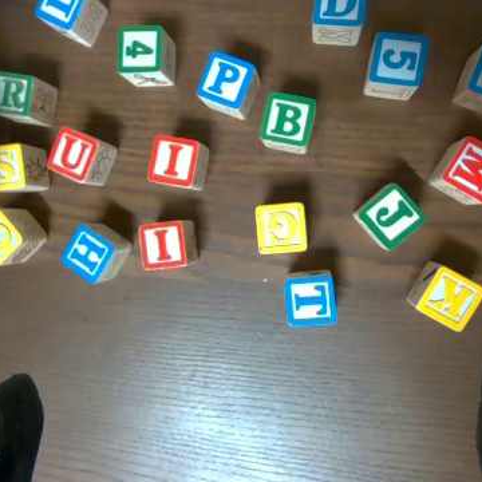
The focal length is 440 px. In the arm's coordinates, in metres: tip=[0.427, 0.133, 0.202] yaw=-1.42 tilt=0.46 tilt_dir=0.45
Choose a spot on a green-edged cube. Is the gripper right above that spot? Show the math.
Green-edged cube: pixel (292, 109)
Going straight down, the gripper lands at: (290, 297)
Offset right in the image ≈ 0.001 m
Offset up in the image ≈ 0.116 m
Image right, in the arm's axes = (cos(yaw), sin(yaw)) = (cos(-1.42), sin(-1.42)) = (0.150, -0.989)
Image up, in the arm's axes = (-sin(yaw), cos(yaw)) = (0.989, 0.150)
Move = offset right · image right + offset up · image up = 0.001 · (0.150, -0.989) + 0.116 · (0.989, 0.150) = (0.115, 0.016) m
Target = tip + move = (0.427, 0.133) + (0.115, 0.016) = (0.542, 0.149) m
Distance to move = √(0.115² + 0.016²) = 0.116 m
Lined up (within 0.02 m)? 0.116 ≥ 0.02, so no
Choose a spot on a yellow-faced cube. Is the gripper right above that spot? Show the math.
Yellow-faced cube: pixel (280, 218)
Going straight down, the gripper lands at: (290, 297)
Offset right in the image ≈ -0.007 m
Offset up in the image ≈ 0.050 m
Image right, in the arm's axes = (cos(yaw), sin(yaw)) = (cos(-1.42), sin(-1.42)) = (0.150, -0.989)
Image up, in the arm's axes = (-sin(yaw), cos(yaw)) = (0.989, 0.150)
Move = offset right · image right + offset up · image up = -0.007 · (0.150, -0.989) + 0.050 · (0.989, 0.150) = (0.048, 0.014) m
Target = tip + move = (0.427, 0.133) + (0.048, 0.014) = (0.475, 0.147) m
Distance to move = √(0.048² + 0.014²) = 0.050 m
Lined up (within 0.02 m)? 0.050 ≥ 0.02, so no
